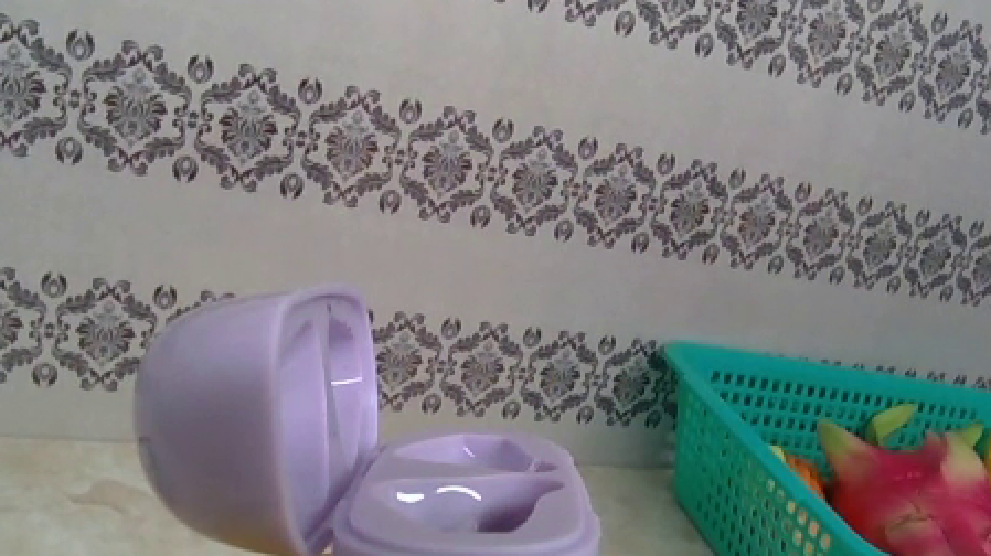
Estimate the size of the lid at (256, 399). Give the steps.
Actual span ≈ 2.1 cm
Opposite edges: (256, 298), (256, 550)
Span in the image = 550 − 298 = 252 px
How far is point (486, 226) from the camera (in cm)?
55.2
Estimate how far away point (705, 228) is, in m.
0.604
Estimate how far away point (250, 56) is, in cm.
46.9
